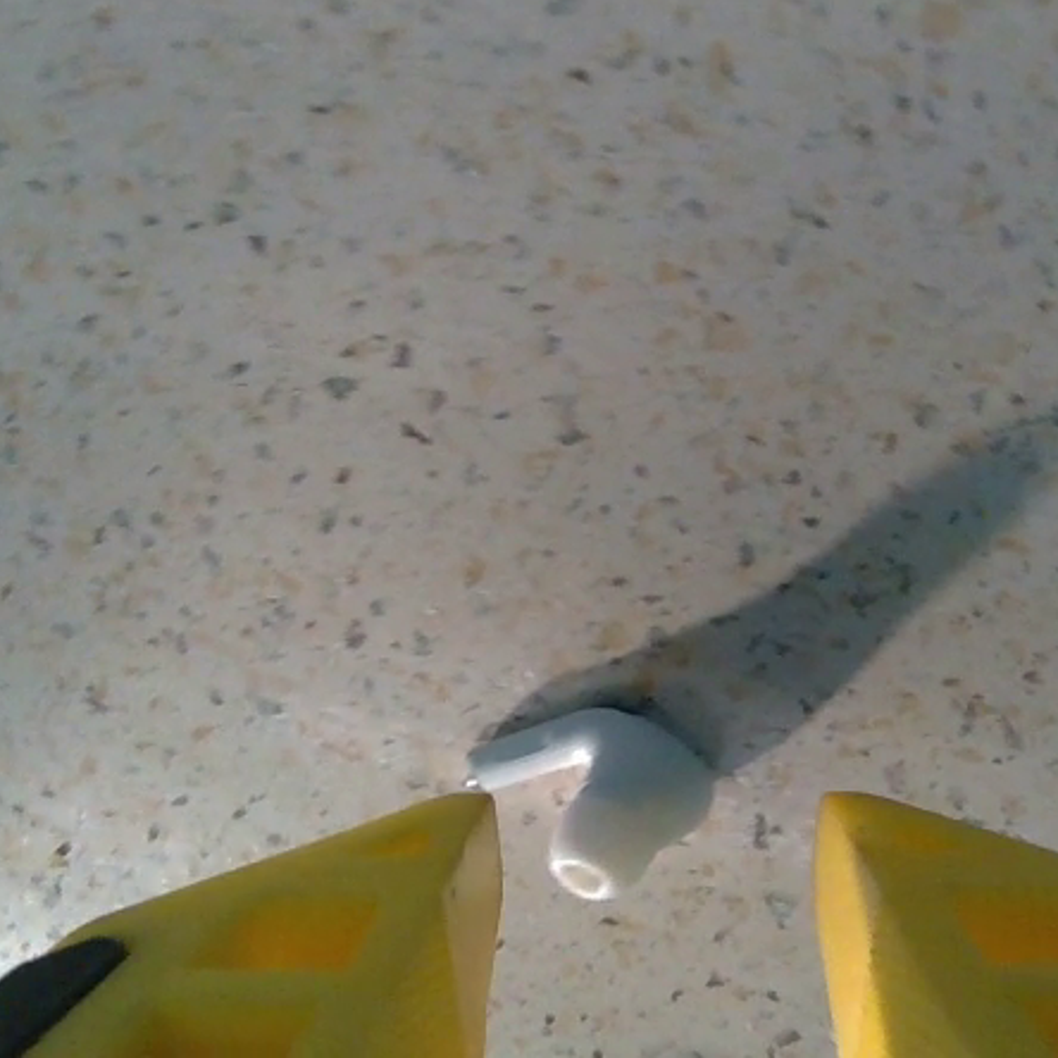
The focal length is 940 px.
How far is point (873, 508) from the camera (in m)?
0.111
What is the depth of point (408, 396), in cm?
12.0
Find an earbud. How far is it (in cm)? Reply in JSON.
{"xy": [615, 789], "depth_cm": 11.3}
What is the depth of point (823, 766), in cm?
11.9
